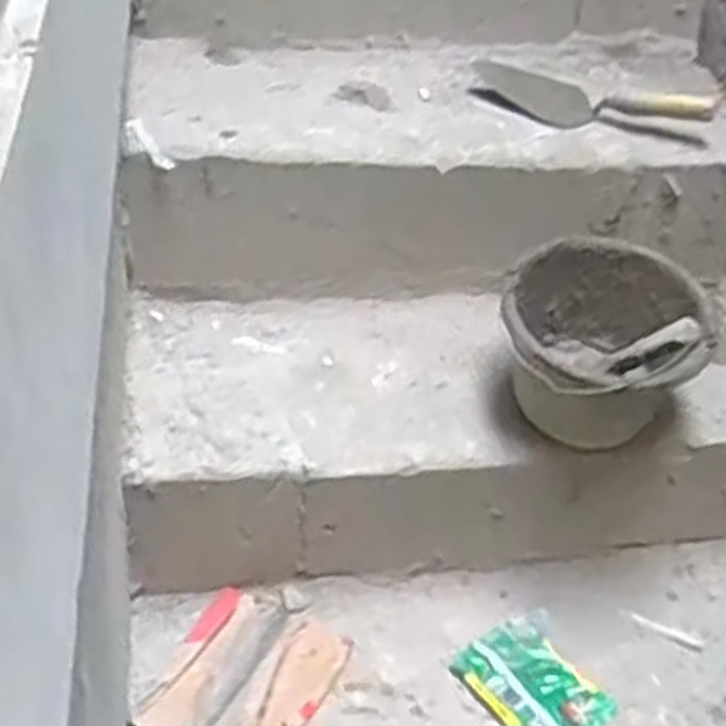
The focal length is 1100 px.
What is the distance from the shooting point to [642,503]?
4.474 feet

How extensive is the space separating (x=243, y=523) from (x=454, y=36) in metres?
0.739

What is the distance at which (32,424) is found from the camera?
1.794 feet

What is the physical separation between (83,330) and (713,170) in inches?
36.95

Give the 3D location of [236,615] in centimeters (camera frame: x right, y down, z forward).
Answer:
(-14.3, 28.5, 124.4)

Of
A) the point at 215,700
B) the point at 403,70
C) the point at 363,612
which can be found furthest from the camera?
the point at 403,70

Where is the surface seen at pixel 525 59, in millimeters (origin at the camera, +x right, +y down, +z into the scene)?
(225, -419, 1505)

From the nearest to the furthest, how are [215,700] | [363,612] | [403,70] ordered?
[215,700], [363,612], [403,70]

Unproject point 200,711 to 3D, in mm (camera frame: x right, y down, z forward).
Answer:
(-169, 363, 1149)

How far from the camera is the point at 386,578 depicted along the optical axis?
1.337 metres

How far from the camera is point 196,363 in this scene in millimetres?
1294

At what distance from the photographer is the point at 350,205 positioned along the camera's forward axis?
1318 millimetres

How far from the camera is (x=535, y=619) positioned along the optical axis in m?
1.280

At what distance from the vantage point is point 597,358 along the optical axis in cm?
130.6

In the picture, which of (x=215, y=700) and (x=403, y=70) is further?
(x=403, y=70)

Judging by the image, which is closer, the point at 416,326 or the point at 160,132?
the point at 160,132

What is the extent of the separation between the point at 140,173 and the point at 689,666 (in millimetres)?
850

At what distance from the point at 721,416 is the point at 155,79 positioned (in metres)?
0.790

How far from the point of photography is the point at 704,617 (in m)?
1.331

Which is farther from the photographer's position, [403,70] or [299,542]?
[403,70]

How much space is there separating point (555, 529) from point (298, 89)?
630 mm

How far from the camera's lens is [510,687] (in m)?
1.221

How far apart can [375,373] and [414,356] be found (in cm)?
6.0
